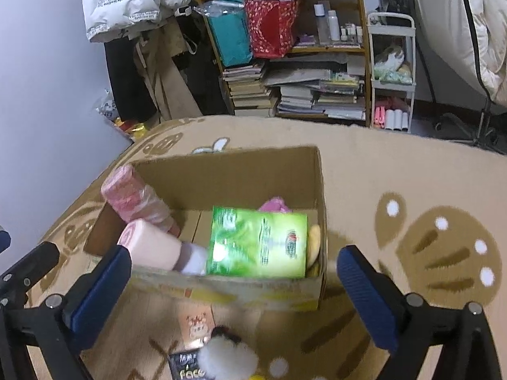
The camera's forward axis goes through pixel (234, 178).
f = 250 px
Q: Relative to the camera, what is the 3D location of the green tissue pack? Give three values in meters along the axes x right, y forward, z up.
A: (0.013, 0.181, -0.051)
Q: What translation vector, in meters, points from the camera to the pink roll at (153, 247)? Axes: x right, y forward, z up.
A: (-0.078, 0.225, -0.069)
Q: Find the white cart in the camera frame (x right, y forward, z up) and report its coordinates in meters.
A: (0.644, 0.644, 0.533)
